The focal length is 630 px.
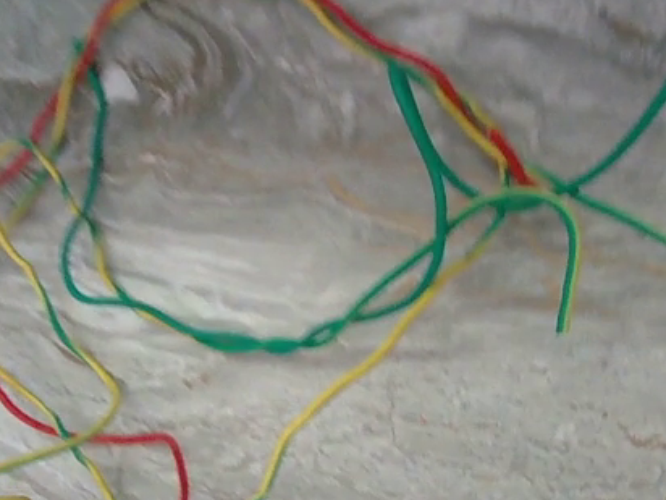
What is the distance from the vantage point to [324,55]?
236 mm

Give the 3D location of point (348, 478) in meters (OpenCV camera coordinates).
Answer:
(0.005, 0.078, 0.212)

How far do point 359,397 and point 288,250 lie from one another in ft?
0.193

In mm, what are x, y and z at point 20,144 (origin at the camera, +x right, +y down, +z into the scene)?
(-138, -46, 283)

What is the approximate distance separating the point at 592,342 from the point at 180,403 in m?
0.149

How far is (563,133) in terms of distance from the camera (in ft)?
0.664

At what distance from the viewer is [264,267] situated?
23.3cm

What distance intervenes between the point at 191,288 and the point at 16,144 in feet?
0.371

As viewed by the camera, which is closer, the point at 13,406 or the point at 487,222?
the point at 487,222

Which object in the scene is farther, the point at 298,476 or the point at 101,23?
the point at 101,23

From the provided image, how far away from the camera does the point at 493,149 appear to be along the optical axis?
0.681 feet

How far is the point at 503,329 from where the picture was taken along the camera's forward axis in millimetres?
200

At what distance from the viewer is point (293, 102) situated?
0.780ft

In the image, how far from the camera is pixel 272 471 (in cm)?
22.0

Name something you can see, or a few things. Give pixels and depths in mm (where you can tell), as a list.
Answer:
- desk [603, 431]: 186 mm
- cables [278, 219]

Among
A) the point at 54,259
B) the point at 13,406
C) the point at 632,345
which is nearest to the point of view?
the point at 632,345

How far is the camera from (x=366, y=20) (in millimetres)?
232
